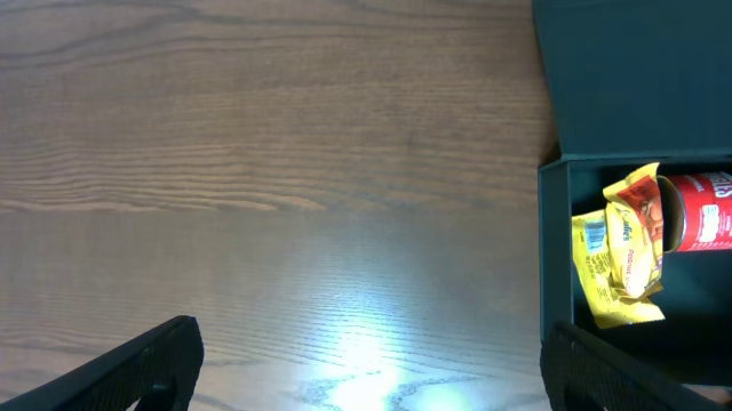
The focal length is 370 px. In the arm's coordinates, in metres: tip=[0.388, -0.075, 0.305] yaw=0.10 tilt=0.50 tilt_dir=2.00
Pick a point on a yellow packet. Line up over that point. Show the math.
Yellow packet: at (634, 212)
Where the gripper would land: (417, 241)
Gap right in the image: about 0.179 m
Gap up in the image: about 0.034 m
Image right, in the arm's axes = (cos(yaw), sin(yaw)) = (cos(0.10), sin(0.10)) = (0.995, 0.100)
Image up, in the arm's axes = (-sin(yaw), cos(yaw)) = (-0.100, 0.995)
Move = gap right * image right + gap up * image up = 0.179 * (0.995, 0.100) + 0.034 * (-0.100, 0.995) = (0.175, 0.052) m
Goal = tip + move = (0.388, -0.075) + (0.175, 0.052) = (0.563, -0.023) m
Length of the move = sqrt(0.175^2 + 0.052^2) = 0.183 m
Lined up before the move (within 0.02 m)? 0.183 >= 0.02, so no
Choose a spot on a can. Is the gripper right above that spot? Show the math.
Can: at (694, 193)
Where the gripper would land: (417, 241)
Gap right in the image: about 0.222 m
Gap up in the image: about 0.050 m
Image right, in the arm's axes = (cos(yaw), sin(yaw)) = (cos(0.10), sin(0.10)) = (0.995, 0.100)
Image up, in the arm's axes = (-sin(yaw), cos(yaw)) = (-0.100, 0.995)
Move = gap right * image right + gap up * image up = 0.222 * (0.995, 0.100) + 0.050 * (-0.100, 0.995) = (0.216, 0.072) m
Goal = tip + move = (0.388, -0.075) + (0.216, 0.072) = (0.604, -0.003) m
Length of the move = sqrt(0.216^2 + 0.072^2) = 0.228 m
Lined up (within 0.02 m)? 0.228 >= 0.02, so no
